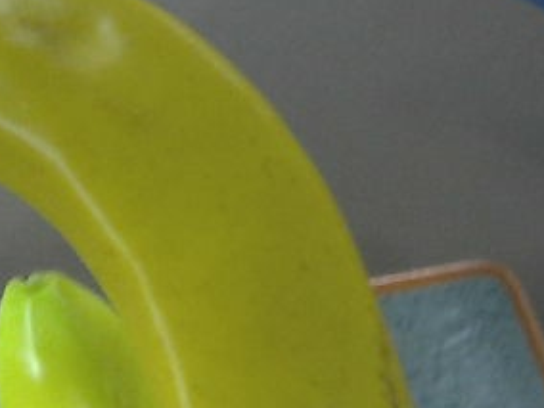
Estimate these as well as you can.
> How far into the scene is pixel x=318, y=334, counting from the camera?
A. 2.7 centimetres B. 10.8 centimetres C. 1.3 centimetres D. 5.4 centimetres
B
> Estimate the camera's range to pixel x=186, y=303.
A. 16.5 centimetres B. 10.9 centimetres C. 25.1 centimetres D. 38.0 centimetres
B
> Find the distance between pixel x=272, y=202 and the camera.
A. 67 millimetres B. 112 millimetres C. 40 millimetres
B
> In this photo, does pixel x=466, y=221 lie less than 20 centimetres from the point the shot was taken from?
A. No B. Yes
A
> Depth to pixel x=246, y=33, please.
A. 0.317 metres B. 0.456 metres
A
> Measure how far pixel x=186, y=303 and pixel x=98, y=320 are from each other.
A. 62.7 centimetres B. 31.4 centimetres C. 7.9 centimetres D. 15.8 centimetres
C
